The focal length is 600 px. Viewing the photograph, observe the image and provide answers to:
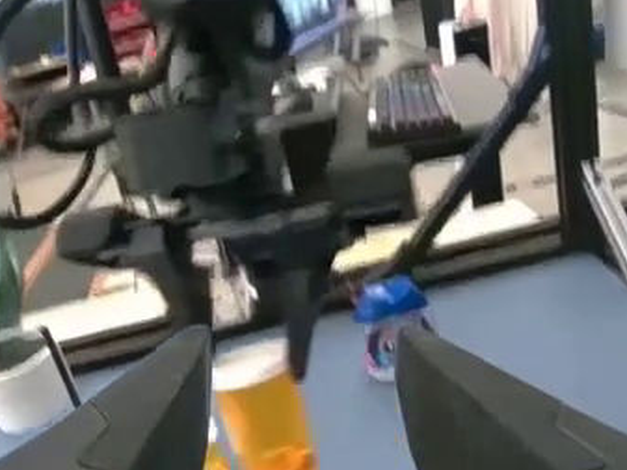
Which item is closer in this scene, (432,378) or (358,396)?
(432,378)

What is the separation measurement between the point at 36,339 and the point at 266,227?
0.484 meters

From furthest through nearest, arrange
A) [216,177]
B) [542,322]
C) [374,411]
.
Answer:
[542,322] → [374,411] → [216,177]

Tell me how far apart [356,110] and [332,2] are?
0.258 m

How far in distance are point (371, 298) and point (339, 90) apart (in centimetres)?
74.8

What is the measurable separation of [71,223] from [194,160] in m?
0.101

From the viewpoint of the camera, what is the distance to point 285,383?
293mm

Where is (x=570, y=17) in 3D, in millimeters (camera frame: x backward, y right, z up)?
(-622, 250, 214)

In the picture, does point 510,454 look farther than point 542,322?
No

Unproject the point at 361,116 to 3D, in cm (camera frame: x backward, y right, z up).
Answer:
(-118.9, 9.0, 23.0)

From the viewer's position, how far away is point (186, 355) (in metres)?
0.088

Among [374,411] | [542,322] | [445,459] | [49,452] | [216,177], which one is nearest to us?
[49,452]

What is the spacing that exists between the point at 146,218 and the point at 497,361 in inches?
15.23

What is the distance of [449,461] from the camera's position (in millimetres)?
85

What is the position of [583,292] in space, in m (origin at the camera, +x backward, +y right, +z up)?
(-0.648, 0.275, -0.060)

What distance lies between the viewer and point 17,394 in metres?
0.599

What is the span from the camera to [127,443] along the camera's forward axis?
0.062 m

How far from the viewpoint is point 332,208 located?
0.944ft

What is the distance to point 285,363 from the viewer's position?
11.63 inches

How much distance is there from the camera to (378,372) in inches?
22.96

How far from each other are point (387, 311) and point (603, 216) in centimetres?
28.0

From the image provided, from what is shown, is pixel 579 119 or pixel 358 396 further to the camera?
pixel 579 119

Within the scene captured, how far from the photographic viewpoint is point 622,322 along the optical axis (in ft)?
1.936
